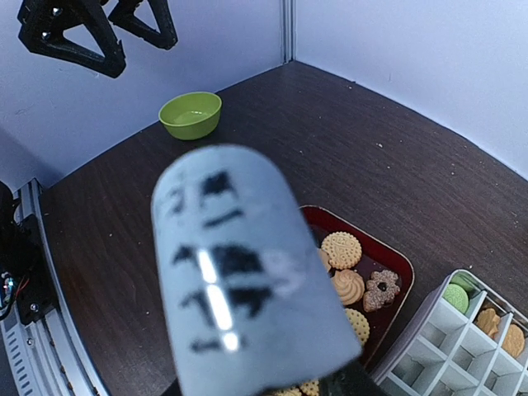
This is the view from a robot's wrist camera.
Operator: Scanning the image column by column from right to left, which do you reach first, the green cookie at pixel [455, 294] or the nut-flecked cookie at pixel [341, 247]?
Robot: the green cookie
Operator: Reading this image like a line of Arabic text, which would you reach first, the green cookie at pixel [455, 294] or the nut-flecked cookie at pixel [341, 247]?
Robot: the green cookie
